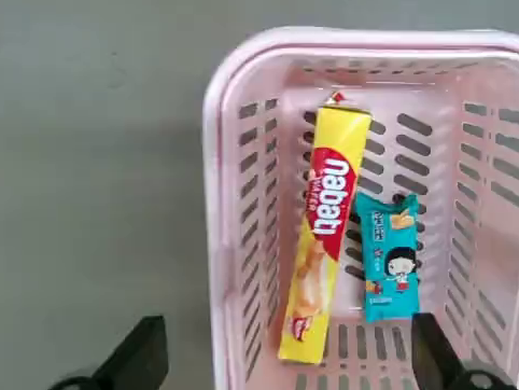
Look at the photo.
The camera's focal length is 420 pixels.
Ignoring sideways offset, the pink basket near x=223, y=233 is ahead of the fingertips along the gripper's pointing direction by 0.085 m.
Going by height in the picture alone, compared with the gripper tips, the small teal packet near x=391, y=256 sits higher.
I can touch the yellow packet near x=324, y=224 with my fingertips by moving 0.014 m to the right, 0.001 m up and 0.139 m forward.
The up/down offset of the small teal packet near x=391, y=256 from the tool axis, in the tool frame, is 0.043 m down.
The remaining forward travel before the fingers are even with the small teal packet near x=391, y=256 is 0.201 m.
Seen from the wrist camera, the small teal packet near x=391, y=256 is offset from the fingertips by 0.073 m to the right.
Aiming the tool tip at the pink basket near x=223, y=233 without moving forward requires 0.045 m to the left and 0.009 m up.
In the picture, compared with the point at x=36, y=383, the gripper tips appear higher.
